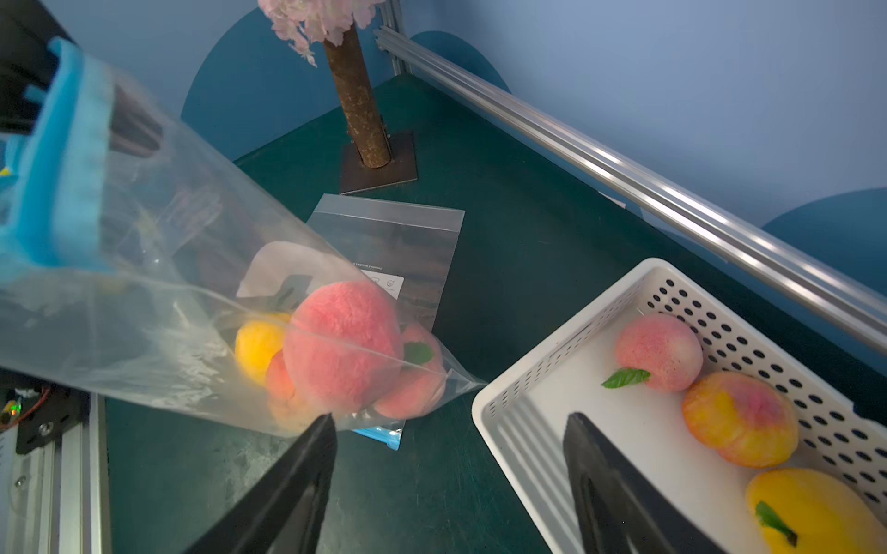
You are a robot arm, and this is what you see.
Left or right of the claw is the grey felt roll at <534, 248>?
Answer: Not found
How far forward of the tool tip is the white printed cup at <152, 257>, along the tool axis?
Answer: Not in frame
